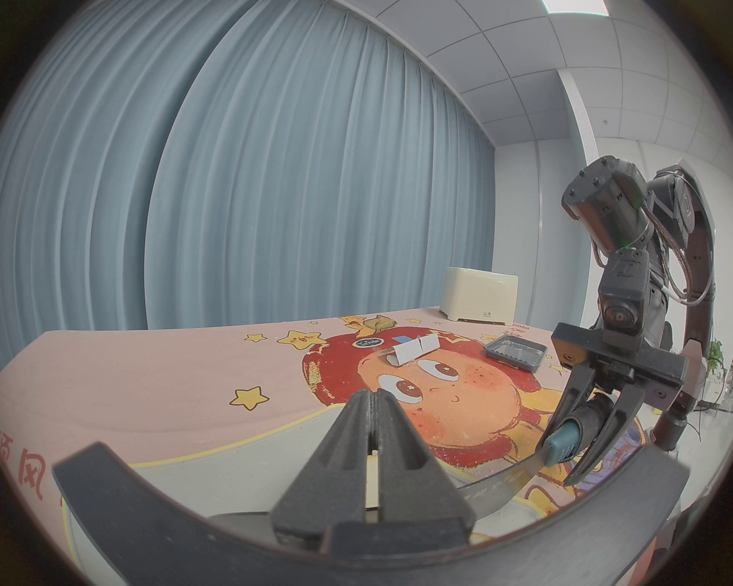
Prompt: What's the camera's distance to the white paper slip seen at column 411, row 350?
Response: The estimated depth of the white paper slip seen at column 411, row 350 from the camera is 29.3 centimetres.

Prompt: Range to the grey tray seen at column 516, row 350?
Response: The grey tray seen at column 516, row 350 has a depth from the camera of 34.2 centimetres.

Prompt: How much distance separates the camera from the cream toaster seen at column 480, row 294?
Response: The depth of the cream toaster seen at column 480, row 294 is 54.6 centimetres.

